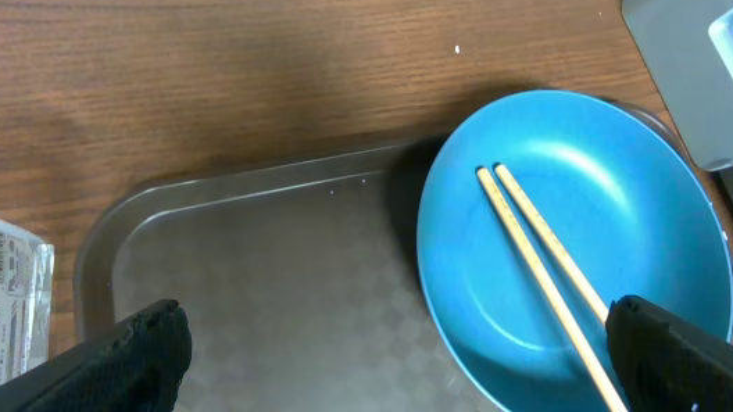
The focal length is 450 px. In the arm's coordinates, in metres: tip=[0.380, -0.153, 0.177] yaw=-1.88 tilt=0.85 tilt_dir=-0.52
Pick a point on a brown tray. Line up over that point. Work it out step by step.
Brown tray: at (275, 246)
Going straight down, the gripper lands at: (318, 330)
Offset right in the picture ≈ -0.029 m
Offset up in the picture ≈ 0.047 m
Picture right, in the arm's axes = (cos(yaw), sin(yaw)) = (cos(-1.88), sin(-1.88)) = (-0.304, -0.953)
Picture up, in the arm's axes = (-sin(yaw), cos(yaw)) = (0.953, -0.304)
Move = offset right * picture right + offset up * picture up = -0.029 * (-0.304, -0.953) + 0.047 * (0.953, -0.304) = (0.054, 0.013) m
Target = tip + move = (0.380, -0.153) + (0.054, 0.013) = (0.434, -0.140) m
Length of the move = sqrt(0.054^2 + 0.013^2) = 0.056 m
Already lined up (within 0.02 m)? 0.056 >= 0.02, so no
